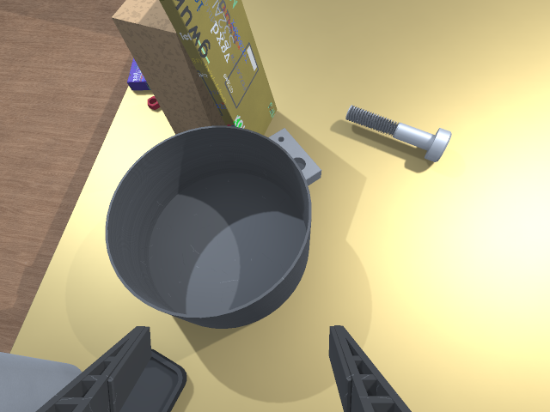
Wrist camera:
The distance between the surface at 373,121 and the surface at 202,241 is 0.198 m.
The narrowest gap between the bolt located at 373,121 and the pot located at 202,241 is 0.094 m.
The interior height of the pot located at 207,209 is 0.072 m.
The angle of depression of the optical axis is 65°.
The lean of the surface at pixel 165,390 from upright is 90°.
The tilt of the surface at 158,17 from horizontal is 0°.
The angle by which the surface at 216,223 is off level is 0°.
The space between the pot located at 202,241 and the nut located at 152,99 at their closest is 0.108 m.
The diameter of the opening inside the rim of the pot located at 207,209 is 0.144 m.
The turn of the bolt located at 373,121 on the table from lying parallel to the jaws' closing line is 29°.
